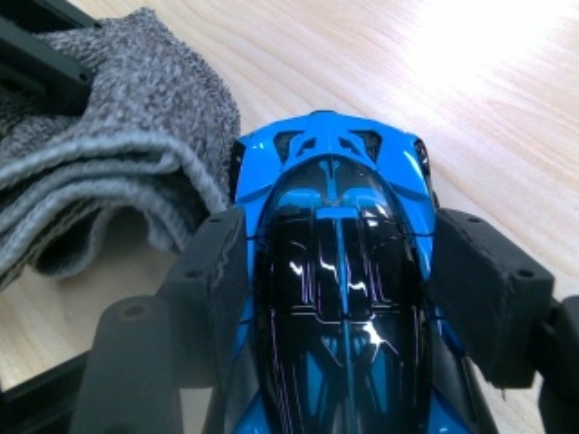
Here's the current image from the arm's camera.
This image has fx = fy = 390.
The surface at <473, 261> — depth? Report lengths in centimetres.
About 7.3 cm
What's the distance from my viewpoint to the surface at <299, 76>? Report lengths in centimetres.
About 19.3 cm
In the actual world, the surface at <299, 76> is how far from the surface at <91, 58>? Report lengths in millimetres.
About 92 mm
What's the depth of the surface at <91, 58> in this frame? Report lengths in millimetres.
About 142 mm
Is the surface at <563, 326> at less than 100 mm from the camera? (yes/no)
Yes
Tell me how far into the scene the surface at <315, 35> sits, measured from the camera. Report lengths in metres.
About 0.212 m
